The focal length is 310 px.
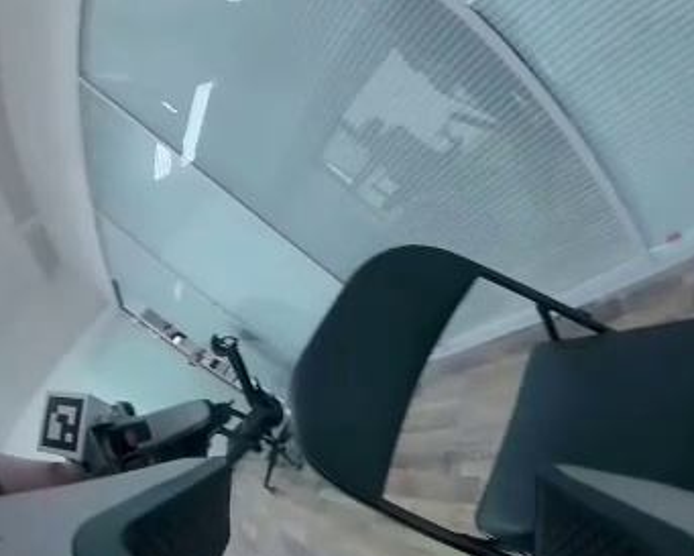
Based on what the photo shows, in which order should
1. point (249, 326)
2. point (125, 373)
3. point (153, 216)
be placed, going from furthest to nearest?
point (125, 373) → point (249, 326) → point (153, 216)

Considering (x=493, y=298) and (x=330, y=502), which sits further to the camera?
(x=330, y=502)

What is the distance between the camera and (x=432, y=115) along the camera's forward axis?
0.91 m

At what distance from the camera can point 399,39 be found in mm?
798

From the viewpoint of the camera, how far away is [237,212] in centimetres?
156.4

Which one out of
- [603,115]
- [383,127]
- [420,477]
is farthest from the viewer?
[420,477]

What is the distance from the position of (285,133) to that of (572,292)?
130.6cm

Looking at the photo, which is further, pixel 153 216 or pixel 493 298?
pixel 153 216

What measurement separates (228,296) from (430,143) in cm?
170.5

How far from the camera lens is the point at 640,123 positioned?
618 mm

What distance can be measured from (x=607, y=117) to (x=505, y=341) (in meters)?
1.03

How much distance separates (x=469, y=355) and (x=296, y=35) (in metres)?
1.55

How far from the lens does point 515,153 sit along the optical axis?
87.1cm

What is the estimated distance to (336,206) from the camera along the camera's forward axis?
130.6cm

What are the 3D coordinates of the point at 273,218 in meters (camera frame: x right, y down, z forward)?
(-0.356, -0.287, 1.496)

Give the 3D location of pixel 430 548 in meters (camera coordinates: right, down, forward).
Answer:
(0.293, 1.028, 0.879)

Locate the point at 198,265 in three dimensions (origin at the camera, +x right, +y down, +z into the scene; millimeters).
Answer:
(-1006, -96, 2029)

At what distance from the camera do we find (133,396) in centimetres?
294.5

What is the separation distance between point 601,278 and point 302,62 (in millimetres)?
1331

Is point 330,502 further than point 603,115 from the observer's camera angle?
Yes

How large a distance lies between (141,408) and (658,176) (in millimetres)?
4313

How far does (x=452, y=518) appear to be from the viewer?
2.962 ft

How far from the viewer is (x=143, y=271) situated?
8.012 feet
